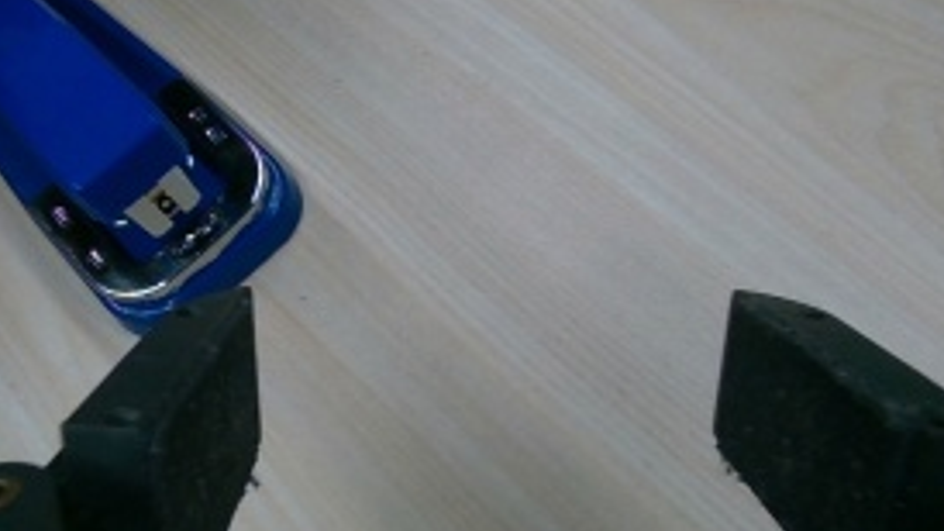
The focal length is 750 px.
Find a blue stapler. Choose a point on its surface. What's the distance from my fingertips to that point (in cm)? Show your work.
Where the fingertips would meet: pixel (482, 336), depth ~ 11.2 cm
Blue stapler: pixel (156, 194), depth ~ 16.4 cm
Ahead = object depth - fingertip depth = 16.4 - 11.2 = 5.2 cm
Right of the fingertips ~ -6.7 cm
Down from the fingertips ~ -2.8 cm
Total distance = sqrt(ahead**2 + right**2 + down**2) = sqrt(5.2**2 + (-6.7)**2 + (-2.8)**2) = 8.9 cm
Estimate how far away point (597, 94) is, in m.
0.20
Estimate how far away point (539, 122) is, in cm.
20.4
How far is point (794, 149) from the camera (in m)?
0.19
